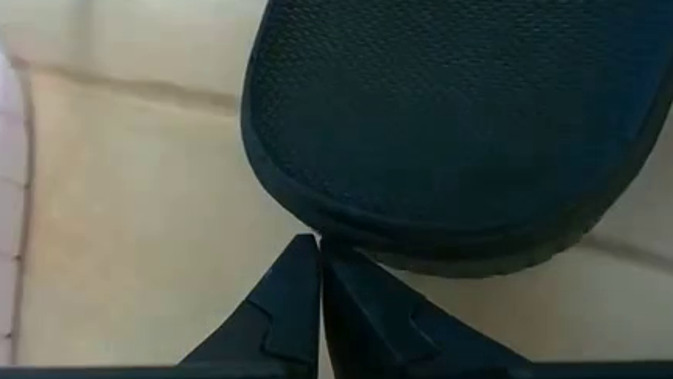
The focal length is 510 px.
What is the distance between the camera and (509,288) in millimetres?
119

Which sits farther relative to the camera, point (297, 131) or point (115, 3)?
point (115, 3)

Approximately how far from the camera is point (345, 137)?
0.321 feet

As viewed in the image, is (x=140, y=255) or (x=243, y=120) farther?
(x=140, y=255)

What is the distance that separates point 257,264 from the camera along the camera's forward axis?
13.6 centimetres

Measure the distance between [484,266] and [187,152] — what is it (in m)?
0.093

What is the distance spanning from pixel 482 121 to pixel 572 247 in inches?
1.62

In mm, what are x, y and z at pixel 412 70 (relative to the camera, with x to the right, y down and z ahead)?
(15, -23, 100)

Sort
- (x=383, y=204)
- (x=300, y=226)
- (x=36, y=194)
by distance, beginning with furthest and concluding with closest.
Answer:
(x=36, y=194) > (x=300, y=226) > (x=383, y=204)

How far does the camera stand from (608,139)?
0.093 m

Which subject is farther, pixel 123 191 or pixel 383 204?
pixel 123 191

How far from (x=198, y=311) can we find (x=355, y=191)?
0.223ft

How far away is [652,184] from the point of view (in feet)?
0.381

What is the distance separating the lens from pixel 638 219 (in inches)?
4.53

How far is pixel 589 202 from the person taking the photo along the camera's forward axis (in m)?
0.092

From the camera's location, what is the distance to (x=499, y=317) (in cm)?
11.8

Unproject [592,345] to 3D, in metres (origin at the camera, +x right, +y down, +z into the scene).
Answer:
(0.053, 0.032, 0.112)

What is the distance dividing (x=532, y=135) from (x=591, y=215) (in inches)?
0.67

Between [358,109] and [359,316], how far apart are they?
41 mm

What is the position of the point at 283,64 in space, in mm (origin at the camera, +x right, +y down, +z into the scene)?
(-11, -26, 104)

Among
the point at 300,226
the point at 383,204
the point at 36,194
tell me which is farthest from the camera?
the point at 36,194

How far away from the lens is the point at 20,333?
15.1 cm
